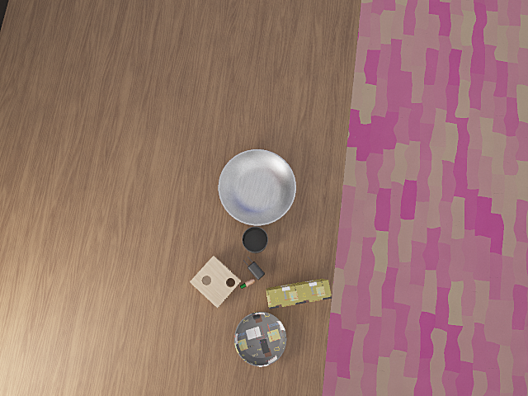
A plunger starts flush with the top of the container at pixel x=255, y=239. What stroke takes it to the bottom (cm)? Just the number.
6.6
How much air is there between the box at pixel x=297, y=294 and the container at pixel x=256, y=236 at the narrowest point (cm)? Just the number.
8.3
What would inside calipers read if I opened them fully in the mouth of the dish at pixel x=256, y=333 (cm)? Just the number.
11.3
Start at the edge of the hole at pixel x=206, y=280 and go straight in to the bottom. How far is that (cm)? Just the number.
1.4
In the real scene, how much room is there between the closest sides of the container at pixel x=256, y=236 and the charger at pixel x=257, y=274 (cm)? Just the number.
1.1
